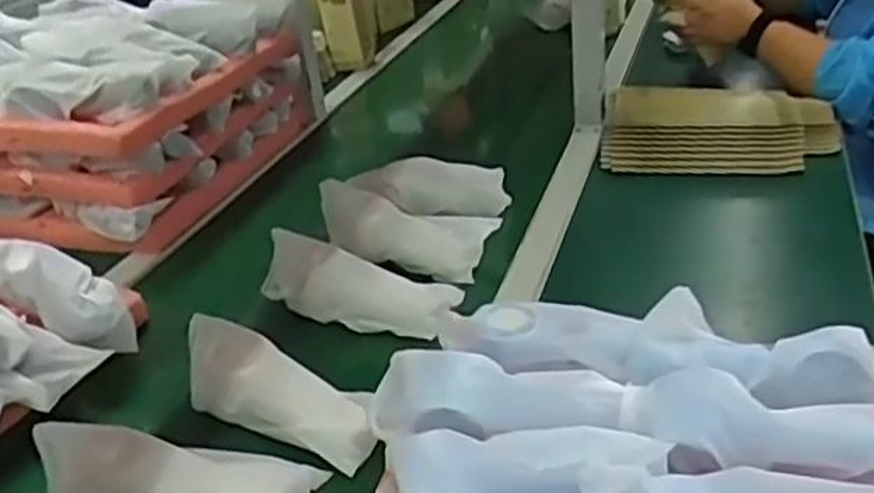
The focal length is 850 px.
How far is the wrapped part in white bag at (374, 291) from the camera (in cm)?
82.0
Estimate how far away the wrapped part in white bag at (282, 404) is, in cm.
68.9
